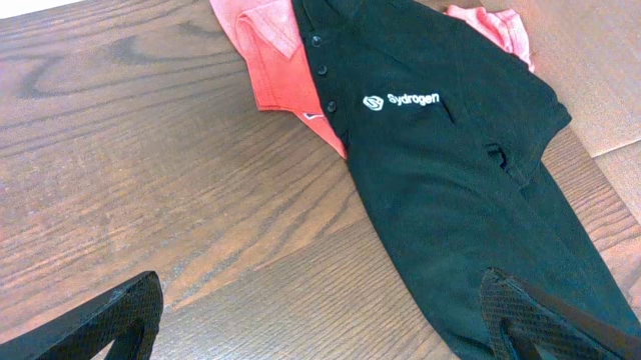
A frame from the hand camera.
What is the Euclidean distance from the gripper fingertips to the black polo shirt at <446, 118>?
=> 31.4 cm
